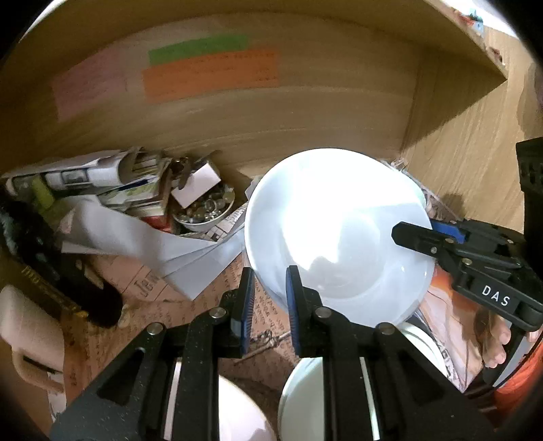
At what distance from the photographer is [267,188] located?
137mm

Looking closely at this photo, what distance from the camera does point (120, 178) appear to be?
193mm

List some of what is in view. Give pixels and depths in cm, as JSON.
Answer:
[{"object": "large white plate", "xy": [339, 230], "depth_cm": 16.1}]

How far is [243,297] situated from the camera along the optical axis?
0.291ft

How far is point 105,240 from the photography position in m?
0.194

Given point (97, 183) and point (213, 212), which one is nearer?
point (97, 183)

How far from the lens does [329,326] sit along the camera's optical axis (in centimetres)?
6.7

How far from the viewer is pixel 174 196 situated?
275 millimetres

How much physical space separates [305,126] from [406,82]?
26.0 centimetres

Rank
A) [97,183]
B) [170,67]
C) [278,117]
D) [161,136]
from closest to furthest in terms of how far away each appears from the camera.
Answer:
[97,183] → [170,67] → [161,136] → [278,117]

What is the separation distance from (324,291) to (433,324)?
19.6 cm

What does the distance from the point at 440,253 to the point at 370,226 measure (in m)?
0.067

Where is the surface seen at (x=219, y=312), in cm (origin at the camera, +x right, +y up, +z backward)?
(-2.1, -3.8, -7.7)

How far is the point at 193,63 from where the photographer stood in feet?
0.724

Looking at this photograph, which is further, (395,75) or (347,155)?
(395,75)

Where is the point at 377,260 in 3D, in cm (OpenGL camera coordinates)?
(8.7, -3.4, -15.1)

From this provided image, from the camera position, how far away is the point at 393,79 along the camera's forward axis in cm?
29.2

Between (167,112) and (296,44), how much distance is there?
22.3 centimetres
